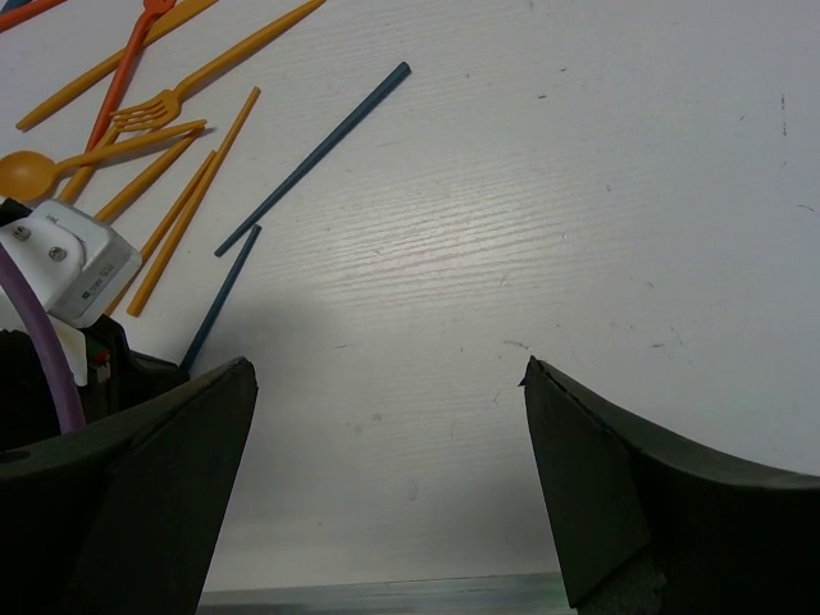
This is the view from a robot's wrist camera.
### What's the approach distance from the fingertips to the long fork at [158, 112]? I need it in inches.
about 10.5 inches

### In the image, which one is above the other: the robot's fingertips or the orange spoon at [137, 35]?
the orange spoon at [137, 35]

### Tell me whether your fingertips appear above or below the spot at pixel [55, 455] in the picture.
above

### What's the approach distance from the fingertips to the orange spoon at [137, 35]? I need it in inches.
about 12.3 inches

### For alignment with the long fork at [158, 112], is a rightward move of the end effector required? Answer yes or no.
no

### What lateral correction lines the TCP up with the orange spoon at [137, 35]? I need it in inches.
7.8 inches left

